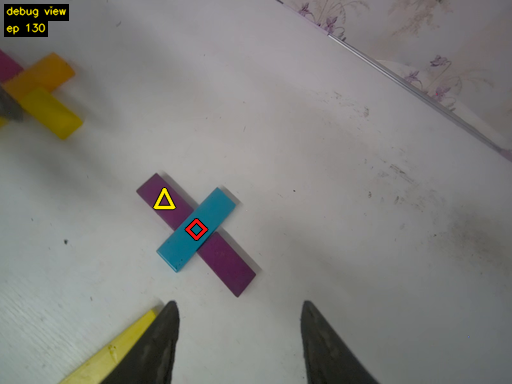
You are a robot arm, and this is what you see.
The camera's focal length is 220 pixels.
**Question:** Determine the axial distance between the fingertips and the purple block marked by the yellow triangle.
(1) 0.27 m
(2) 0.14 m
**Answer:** 2

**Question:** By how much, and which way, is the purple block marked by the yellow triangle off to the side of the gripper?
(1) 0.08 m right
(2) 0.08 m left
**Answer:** 2

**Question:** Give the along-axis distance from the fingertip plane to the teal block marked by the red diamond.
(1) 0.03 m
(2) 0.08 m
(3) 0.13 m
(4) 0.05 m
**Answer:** 3

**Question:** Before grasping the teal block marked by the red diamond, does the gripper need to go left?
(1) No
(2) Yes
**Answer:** 2

